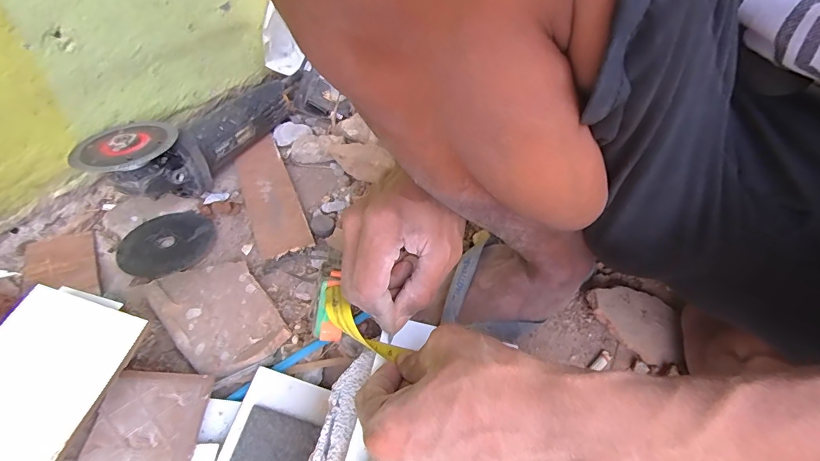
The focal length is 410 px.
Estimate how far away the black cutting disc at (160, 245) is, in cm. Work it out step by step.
Opposite edges: (116, 260), (216, 229)
Actual size ≈ 11.7 cm
Size in the image = √((216 - 116)² + (260 - 229)²) = 105 px
Depth = focal length × actual size / size in the image = 410 × 11.7 / 105 = 45.7 cm
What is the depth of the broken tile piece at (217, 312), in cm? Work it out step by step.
Opposite edges: (187, 270), (250, 365)
Actual size ≈ 11.0 cm
Size in the image = √((250 - 187)² + (365 - 270)²) = 114 px
Depth = focal length × actual size / size in the image = 410 × 11.0 / 114 = 39.6 cm
